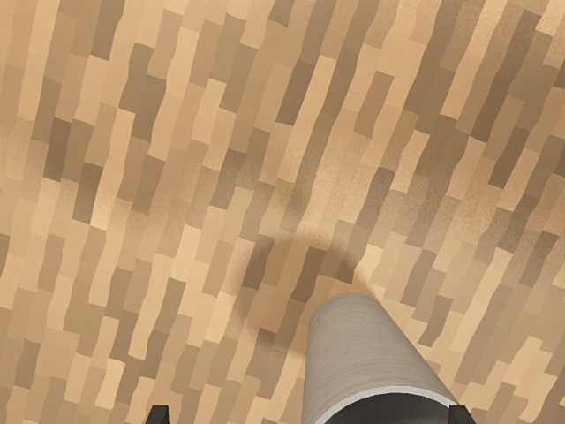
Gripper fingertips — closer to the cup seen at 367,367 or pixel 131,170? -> the cup seen at 367,367
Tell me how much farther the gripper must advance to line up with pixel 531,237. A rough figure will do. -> approximately 14 cm
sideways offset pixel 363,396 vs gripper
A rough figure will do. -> right: 2 cm
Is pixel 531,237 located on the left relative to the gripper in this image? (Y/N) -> N
